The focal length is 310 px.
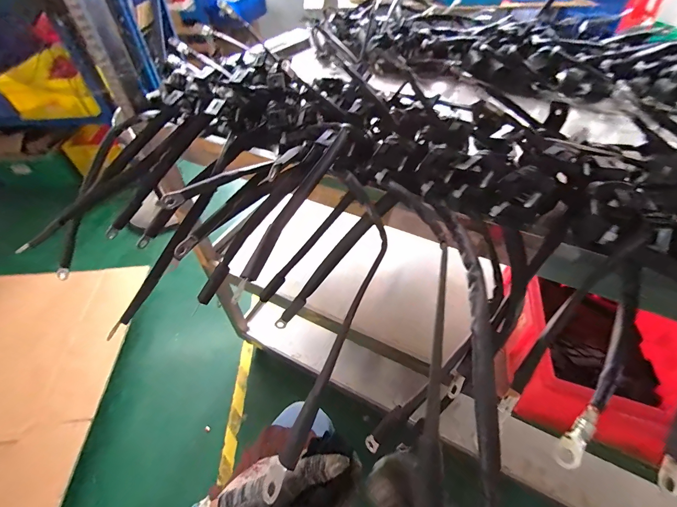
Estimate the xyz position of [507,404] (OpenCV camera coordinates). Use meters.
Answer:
(0.148, 0.132, 0.269)

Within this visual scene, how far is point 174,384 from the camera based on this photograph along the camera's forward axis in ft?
3.737

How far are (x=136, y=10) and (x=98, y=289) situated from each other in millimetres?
1939

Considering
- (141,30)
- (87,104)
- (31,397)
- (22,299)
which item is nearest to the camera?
(31,397)

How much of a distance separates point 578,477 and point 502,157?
981mm

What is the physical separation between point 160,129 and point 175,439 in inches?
39.59

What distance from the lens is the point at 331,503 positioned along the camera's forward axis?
326 millimetres

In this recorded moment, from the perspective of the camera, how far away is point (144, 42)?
2189 mm

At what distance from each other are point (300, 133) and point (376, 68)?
1.450ft

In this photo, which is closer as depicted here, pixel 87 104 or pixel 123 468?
pixel 123 468

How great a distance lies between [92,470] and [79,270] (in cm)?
82.7

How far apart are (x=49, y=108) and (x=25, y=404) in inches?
56.24

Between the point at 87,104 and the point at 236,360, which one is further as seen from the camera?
the point at 87,104

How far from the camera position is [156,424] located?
1053 mm

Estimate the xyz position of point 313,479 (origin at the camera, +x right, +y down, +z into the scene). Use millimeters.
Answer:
(-26, 231, 314)

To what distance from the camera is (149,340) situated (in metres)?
1.183

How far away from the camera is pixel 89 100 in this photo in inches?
55.54

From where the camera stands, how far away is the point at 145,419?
41.68 inches

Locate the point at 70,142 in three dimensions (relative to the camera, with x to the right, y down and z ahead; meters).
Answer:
(-1.510, -0.624, 1.744)

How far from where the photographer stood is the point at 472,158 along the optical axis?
1.159 feet

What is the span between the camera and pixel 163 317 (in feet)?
3.946

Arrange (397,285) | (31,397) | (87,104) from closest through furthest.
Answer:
1. (397,285)
2. (31,397)
3. (87,104)
